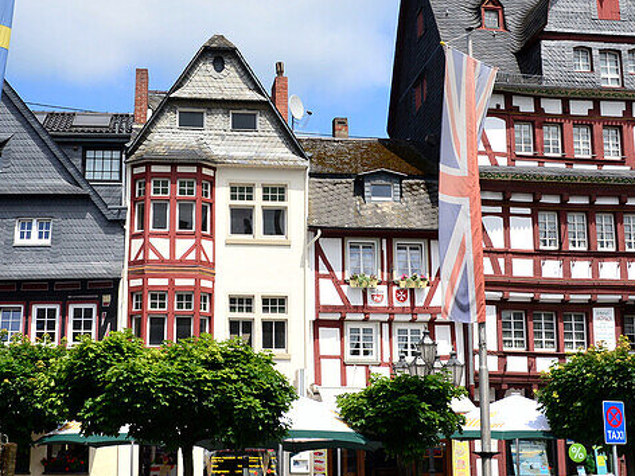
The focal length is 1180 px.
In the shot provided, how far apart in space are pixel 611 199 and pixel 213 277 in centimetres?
1306

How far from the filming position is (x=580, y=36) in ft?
130

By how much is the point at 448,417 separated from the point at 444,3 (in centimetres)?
2137

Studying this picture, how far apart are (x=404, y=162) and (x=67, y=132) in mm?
11353

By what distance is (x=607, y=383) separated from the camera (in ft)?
88.2

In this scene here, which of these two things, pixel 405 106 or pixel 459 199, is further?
pixel 405 106

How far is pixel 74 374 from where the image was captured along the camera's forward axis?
19.3 m

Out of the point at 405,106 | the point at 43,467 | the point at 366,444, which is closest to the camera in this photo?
the point at 366,444

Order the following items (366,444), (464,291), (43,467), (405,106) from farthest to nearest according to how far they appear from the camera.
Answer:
1. (405,106)
2. (43,467)
3. (366,444)
4. (464,291)

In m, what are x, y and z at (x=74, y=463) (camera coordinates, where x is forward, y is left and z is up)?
(34.32, 7.05, -6.53)

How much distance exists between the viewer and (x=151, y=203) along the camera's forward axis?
116 ft

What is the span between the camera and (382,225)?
36.8m

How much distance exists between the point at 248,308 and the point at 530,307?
8870mm

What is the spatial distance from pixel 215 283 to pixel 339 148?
718cm

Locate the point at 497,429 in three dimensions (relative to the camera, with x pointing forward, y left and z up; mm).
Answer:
(26121, -3859, -4124)

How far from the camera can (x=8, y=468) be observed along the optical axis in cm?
2060

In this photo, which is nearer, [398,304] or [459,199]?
[459,199]

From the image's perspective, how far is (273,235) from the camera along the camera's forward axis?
120 ft

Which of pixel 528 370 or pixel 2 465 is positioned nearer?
pixel 2 465

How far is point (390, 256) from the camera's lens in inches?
1456

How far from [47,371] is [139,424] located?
30.4 feet

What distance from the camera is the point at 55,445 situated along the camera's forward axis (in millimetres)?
34314

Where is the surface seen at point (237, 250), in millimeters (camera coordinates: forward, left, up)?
(36160, 2459, -387)
